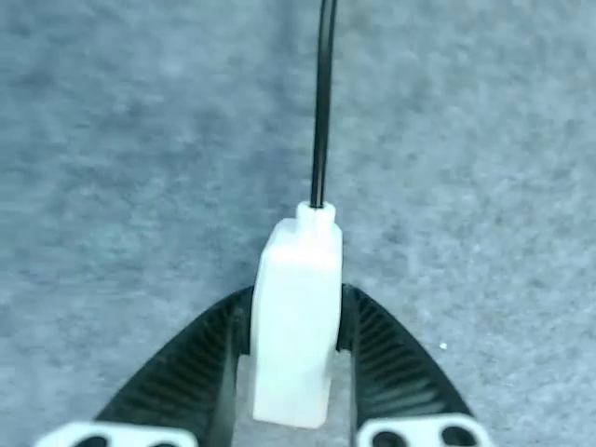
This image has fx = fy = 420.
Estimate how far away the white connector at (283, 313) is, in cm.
10.6
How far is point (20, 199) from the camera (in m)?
0.121
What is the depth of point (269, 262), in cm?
10.5
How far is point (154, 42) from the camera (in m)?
0.108
